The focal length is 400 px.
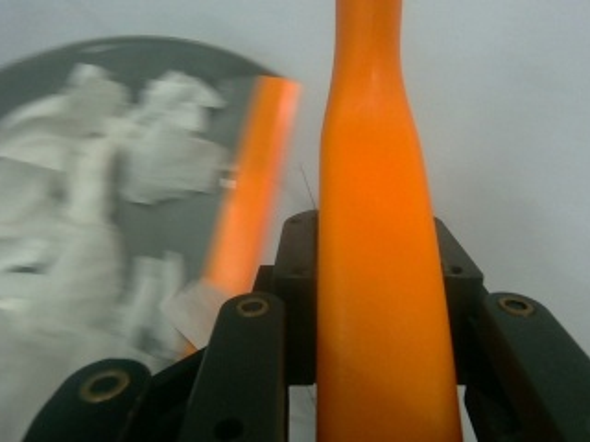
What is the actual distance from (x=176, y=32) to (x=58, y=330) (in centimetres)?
15.7

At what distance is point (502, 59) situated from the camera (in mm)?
167

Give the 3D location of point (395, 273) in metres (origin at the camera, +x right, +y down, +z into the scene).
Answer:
(0.019, 0.010, 0.074)

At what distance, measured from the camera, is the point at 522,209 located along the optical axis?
0.446ft

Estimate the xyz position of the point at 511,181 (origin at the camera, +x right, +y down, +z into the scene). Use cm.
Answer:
(8.0, -1.5, 14.1)

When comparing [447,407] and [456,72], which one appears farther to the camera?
[456,72]

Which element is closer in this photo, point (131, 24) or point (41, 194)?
point (41, 194)

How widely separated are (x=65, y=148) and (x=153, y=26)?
85 mm

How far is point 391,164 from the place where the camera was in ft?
0.28

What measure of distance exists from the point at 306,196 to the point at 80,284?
0.320 feet

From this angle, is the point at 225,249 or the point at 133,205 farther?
the point at 133,205

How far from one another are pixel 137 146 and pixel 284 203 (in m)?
0.08

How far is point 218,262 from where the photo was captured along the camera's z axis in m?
0.15

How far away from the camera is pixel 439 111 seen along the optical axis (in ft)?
0.54

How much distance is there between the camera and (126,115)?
19.6cm

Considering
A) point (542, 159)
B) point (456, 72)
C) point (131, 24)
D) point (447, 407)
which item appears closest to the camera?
point (447, 407)

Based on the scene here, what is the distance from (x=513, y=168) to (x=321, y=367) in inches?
4.55

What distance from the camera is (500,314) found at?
2.63 inches

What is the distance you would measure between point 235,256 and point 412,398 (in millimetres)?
98

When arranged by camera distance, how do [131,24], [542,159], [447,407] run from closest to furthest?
[447,407] < [542,159] < [131,24]

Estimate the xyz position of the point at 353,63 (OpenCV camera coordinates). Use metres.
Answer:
(0.014, -0.038, 0.097)

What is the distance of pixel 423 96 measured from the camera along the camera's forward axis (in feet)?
0.55

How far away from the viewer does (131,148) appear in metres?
0.19
